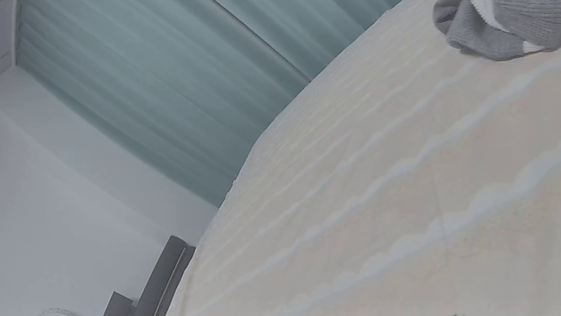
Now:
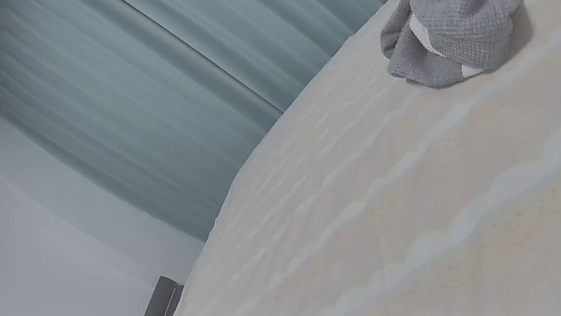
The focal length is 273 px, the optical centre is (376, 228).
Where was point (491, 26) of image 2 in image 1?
[557, 8]
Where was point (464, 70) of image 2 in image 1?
[526, 46]
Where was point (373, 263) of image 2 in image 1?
[431, 211]
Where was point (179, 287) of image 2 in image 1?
[189, 247]
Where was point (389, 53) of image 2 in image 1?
[444, 24]
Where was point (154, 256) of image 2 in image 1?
[167, 216]
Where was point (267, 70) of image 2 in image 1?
[298, 38]
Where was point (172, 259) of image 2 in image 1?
[185, 220]
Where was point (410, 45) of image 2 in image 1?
[472, 17]
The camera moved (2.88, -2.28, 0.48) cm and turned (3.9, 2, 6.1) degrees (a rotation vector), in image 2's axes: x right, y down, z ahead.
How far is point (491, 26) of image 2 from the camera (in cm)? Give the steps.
In image 1: (557, 8)
Lens distortion: too large to triangulate
Depth by eye ≈ 14.0 cm
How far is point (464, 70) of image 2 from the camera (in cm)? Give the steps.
In image 1: (526, 46)
Lens distortion: too large to triangulate
Depth by eye ≈ 17.6 cm
